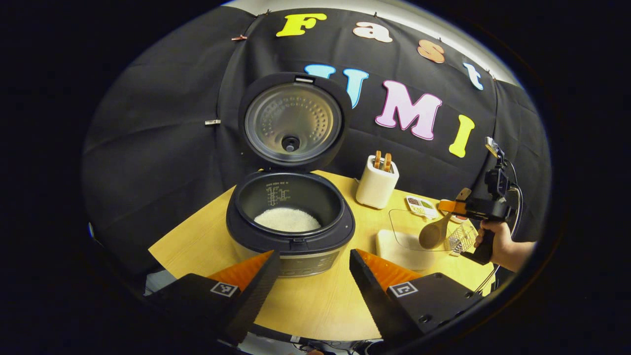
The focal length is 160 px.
Using depth, how far is the point at (408, 79) from the point at (408, 237)?
Looks like 84.4 centimetres.

Using depth, how far is the point at (207, 96) from the point at (216, 276)?
Looks like 94.8 centimetres.

Using depth, how far is the point at (322, 133) from the point at (411, 228)?
Looks like 46.2 centimetres.

Tell me the distance from the viewpoint to the point at (207, 96).
The point at (207, 96) sits about 59.0 centimetres away.

depth from camera for the point at (216, 276)
I'd say 7.8 centimetres.

